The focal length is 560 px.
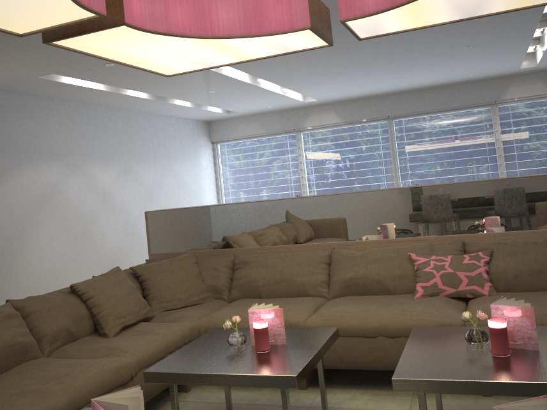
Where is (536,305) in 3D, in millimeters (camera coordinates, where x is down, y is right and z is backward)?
(484, 1277, -2829)

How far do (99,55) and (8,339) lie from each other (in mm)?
1488

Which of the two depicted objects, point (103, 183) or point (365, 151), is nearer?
point (103, 183)

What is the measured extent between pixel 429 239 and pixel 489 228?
0.36 metres

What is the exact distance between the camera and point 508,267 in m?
3.15

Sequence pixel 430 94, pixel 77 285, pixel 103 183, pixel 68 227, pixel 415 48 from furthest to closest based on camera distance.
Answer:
pixel 430 94
pixel 103 183
pixel 68 227
pixel 415 48
pixel 77 285

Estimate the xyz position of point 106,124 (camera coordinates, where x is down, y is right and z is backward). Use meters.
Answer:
(-1.16, -2.43, -8.09)

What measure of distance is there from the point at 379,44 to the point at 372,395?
4.10m

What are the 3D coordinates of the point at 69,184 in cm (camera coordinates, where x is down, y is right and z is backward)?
(-26, -265, -730)

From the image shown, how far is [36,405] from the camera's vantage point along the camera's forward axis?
85.9 inches

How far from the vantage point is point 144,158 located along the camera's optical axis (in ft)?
29.5

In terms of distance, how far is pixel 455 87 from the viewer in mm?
9582

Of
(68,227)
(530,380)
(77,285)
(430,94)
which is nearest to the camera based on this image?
(530,380)

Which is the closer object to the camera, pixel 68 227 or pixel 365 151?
pixel 68 227

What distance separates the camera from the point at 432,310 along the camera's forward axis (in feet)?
9.68

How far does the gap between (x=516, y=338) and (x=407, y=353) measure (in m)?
0.40

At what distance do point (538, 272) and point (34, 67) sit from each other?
4733mm

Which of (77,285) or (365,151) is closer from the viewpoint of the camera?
(77,285)

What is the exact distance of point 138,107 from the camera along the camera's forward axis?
8.54 metres

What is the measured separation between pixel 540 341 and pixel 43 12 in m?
2.35

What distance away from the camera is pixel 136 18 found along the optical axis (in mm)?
2532

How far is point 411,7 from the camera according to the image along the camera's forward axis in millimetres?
2711

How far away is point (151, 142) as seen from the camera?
9.21 metres
